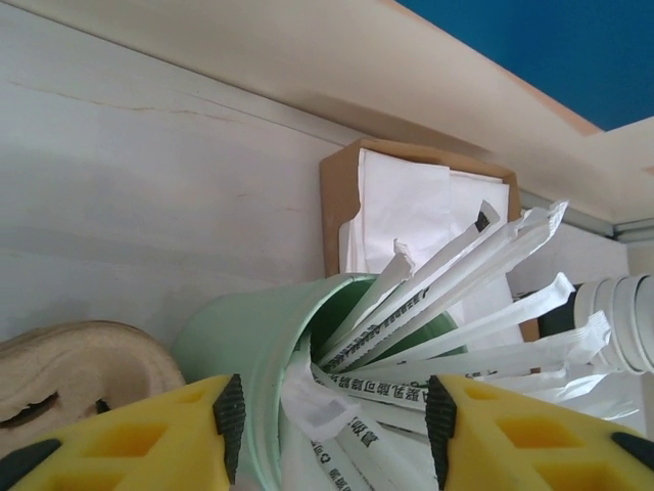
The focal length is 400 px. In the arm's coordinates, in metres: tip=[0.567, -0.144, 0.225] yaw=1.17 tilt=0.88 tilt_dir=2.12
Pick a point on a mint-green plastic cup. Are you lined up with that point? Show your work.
Mint-green plastic cup: pixel (240, 349)
Where the gripper would land if it went straight down: (154, 361)
Gap right in the image ≈ 0.011 m
Gap up in the image ≈ 0.009 m
Image right, in the arm's axes = (cos(yaw), sin(yaw)) = (cos(1.17), sin(1.17)) = (0.390, 0.921)
Image up, in the arm's axes = (-sin(yaw), cos(yaw)) = (-0.921, 0.390)
Move = gap right × image right + gap up × image up = 0.011 × (0.390, 0.921) + 0.009 × (-0.921, 0.390) = (-0.004, 0.014) m
New position = tip + move = (0.567, -0.144) + (-0.004, 0.014) = (0.563, -0.130) m
Distance to move = √((-0.004)² + 0.014²) = 0.015 m
Lined up (within 0.02 m)? 0.015 < 0.02, so yes
